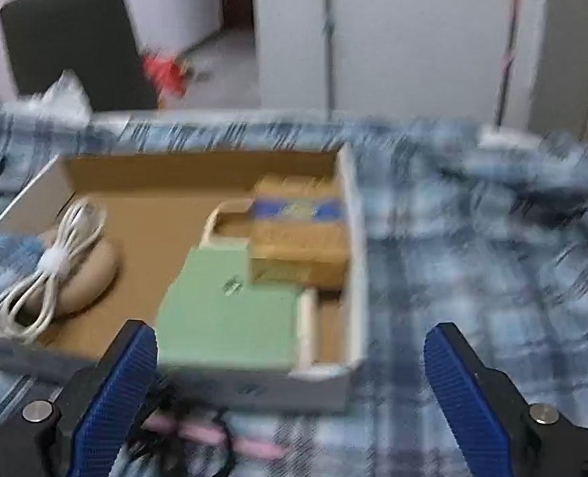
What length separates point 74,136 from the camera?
0.353m

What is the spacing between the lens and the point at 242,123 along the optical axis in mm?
434

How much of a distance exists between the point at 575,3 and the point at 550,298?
1008mm

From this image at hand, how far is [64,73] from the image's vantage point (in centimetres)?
90.7

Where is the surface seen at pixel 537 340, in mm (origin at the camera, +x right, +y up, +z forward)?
(142, -61, 211)

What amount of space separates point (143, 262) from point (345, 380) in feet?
0.545

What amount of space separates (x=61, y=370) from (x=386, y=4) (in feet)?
4.289

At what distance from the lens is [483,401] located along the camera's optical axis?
0.254ft

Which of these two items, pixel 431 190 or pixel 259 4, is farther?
pixel 259 4

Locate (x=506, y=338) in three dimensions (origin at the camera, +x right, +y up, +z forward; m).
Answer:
(0.121, -0.058, 0.214)

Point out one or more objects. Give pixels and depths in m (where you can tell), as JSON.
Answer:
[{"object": "blue band", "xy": [267, 209]}, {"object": "coiled white cable", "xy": [50, 278]}, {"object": "dark chair", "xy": [74, 46], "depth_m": 0.883}, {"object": "pink strip", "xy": [193, 435], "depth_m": 0.174}, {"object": "green flat pouch", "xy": [227, 312], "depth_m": 0.210}, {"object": "box", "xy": [350, 251], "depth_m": 0.216}]

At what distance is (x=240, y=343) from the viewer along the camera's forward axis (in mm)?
192

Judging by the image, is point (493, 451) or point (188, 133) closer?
point (493, 451)

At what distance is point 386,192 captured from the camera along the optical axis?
1.086ft

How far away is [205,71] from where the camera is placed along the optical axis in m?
2.968

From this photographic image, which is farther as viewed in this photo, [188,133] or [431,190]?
[188,133]

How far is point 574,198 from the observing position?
9.83 inches

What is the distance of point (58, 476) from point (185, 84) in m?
3.034
